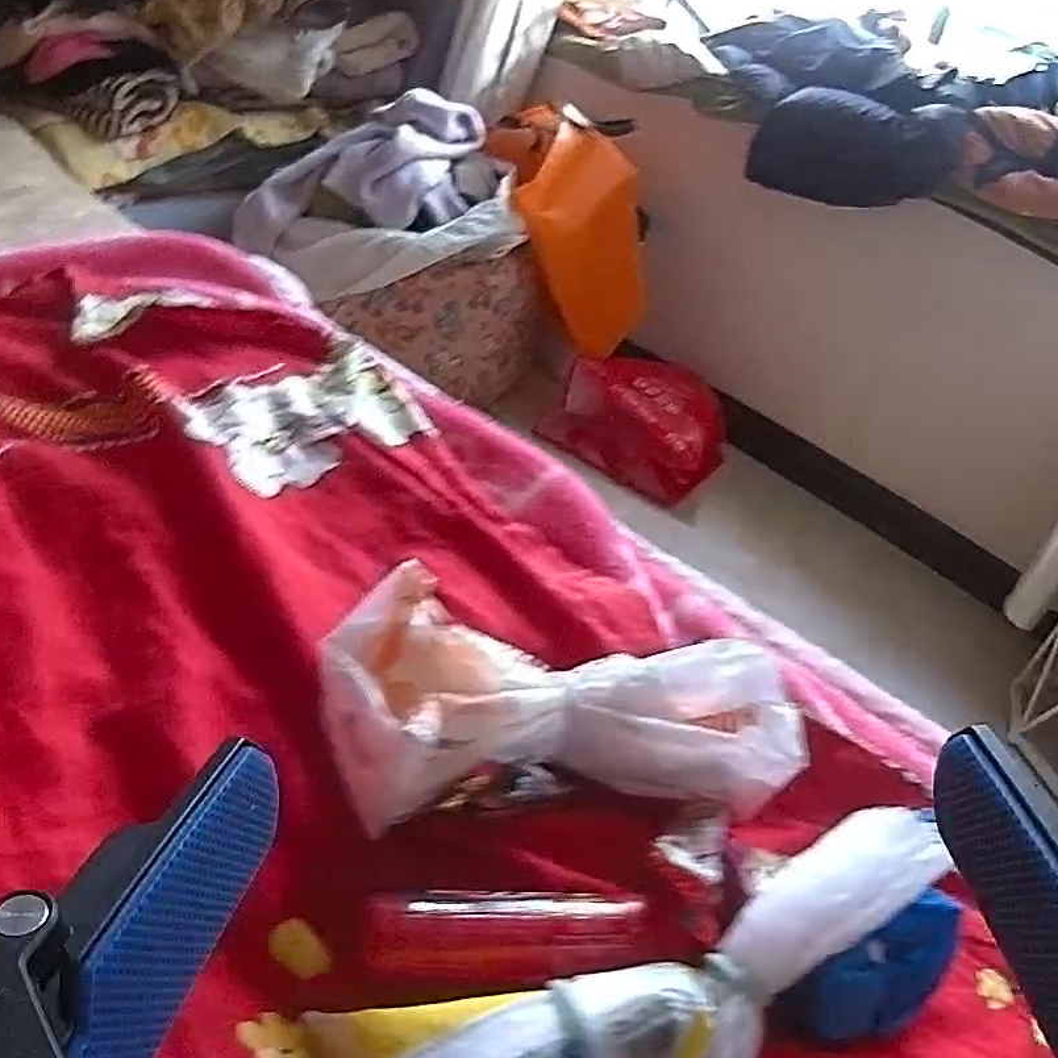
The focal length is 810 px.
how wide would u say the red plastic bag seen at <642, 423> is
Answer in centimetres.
33.0 centimetres

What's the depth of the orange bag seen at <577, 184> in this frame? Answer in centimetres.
134.3 centimetres

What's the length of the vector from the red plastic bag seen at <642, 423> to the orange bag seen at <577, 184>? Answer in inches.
17.6 inches

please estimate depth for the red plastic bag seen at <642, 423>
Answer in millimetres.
1456 millimetres

